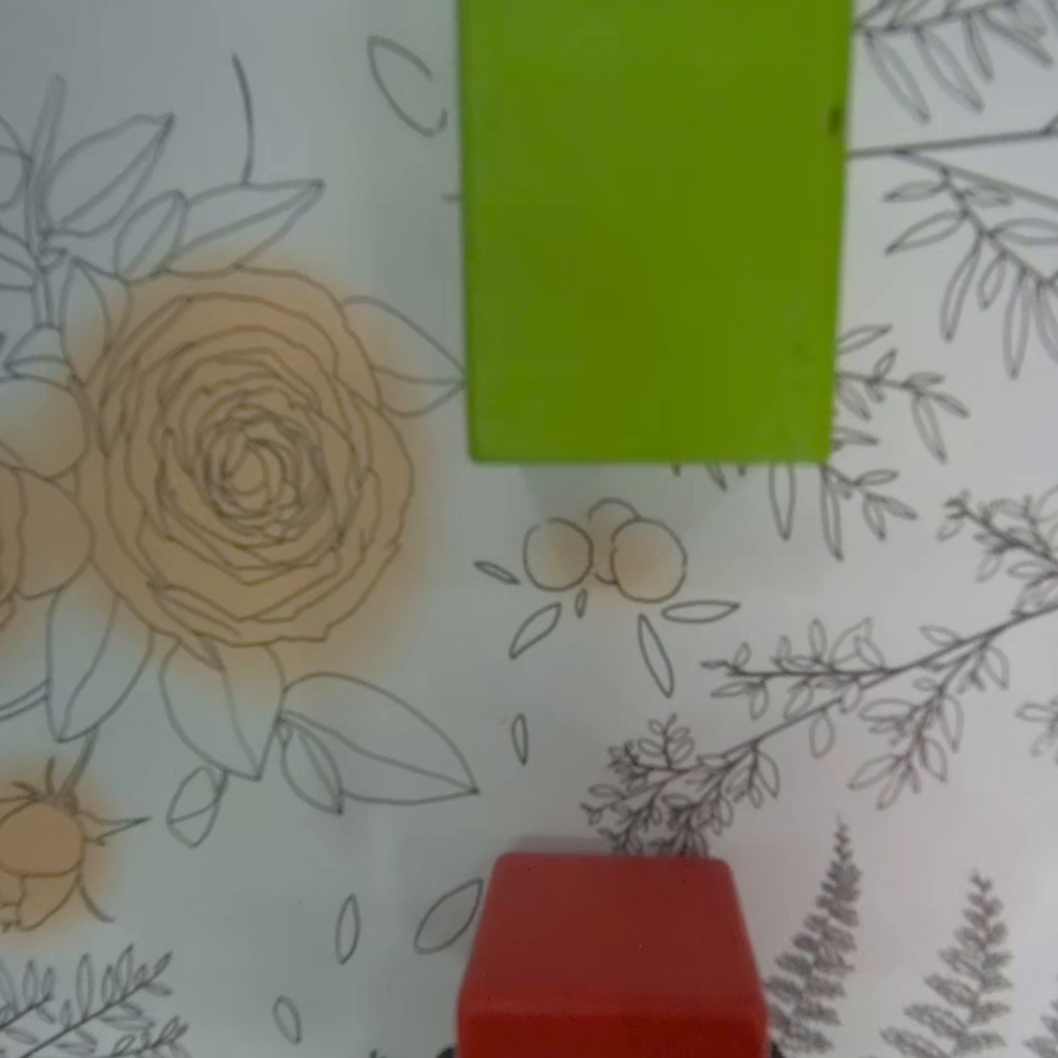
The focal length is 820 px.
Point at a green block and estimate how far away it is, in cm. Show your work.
Position in the image: (650, 11)
Endpoints: (463, 177), (841, 177)
Span in pixels = 841 - 463 = 378 px
Real span ≈ 2.9 cm
Depth = focal length × real span / span in pixels = 820 × 2.9 / 378 = 6.3 cm
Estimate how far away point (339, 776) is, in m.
0.10
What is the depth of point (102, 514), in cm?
9.8
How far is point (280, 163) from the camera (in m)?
0.09
